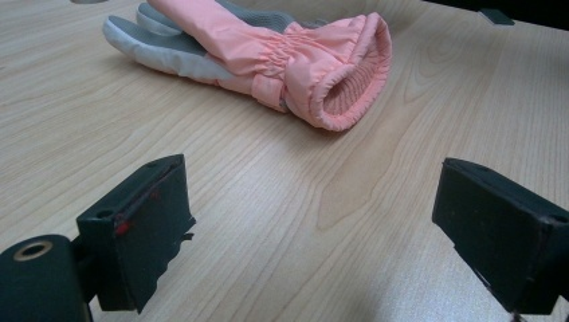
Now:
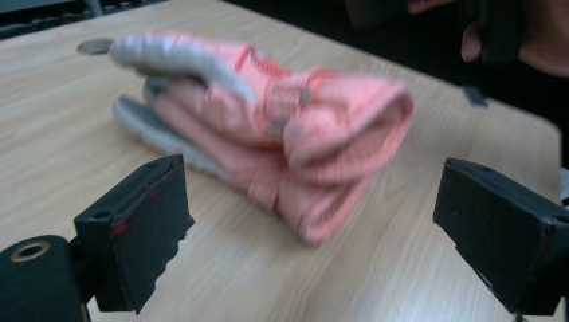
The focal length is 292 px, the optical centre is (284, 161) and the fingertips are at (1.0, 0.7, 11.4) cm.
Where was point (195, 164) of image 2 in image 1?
[196, 74]
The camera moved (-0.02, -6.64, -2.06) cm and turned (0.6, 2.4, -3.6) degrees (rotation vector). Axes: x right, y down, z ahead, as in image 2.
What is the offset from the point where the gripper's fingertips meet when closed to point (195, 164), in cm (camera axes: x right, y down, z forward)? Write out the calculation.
In image 1: (196, 74)
Lens distortion: small
Corrected for the turn = (196, 74) rotated by (-0.6, -2.4, 3.6) degrees = (188, 70)
Disparity in y = 70 - 164 = -94 px
Pixels from centre = 70 - 161 = -91 px
Depth = (focal length * move down - pixels from centre * move ahead) / disparity = (292 * (-6.64) - (-91) * (-2.06)) / (-94) = (-1938.88 - 187.46) / (-94) = -2126.34 / (-94) = 22.6 cm
Right of the camera = (x - centre x) * depth / focal length = (195 - 284) * 22.6 / 292 = -6.9 cm
Down from the camera = (y - centre y) * depth / focal length = (164 - 161) * 22.6 / 292 = 0.2 cm
Offset = (right, down, depth) - fingertips = (-6.9, 0.2, 22.6) - (1.0, 0.7, 11.4) = (-7.9, -0.5, 11.2) cm
Would closing now pinch that exact spot? no
